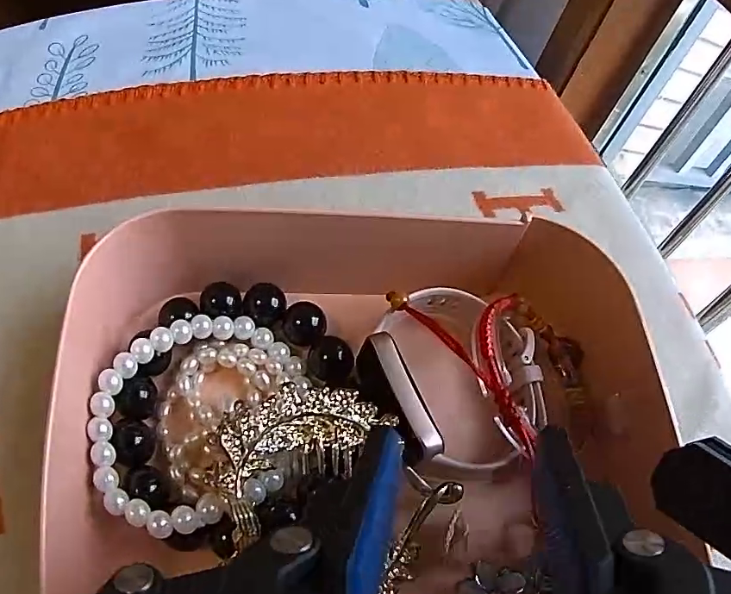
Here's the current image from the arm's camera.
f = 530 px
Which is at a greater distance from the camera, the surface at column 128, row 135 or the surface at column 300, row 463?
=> Farther: the surface at column 128, row 135
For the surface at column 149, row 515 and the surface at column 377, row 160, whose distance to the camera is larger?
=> The surface at column 377, row 160, I'd say.
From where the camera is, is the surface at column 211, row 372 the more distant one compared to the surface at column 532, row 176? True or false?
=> false
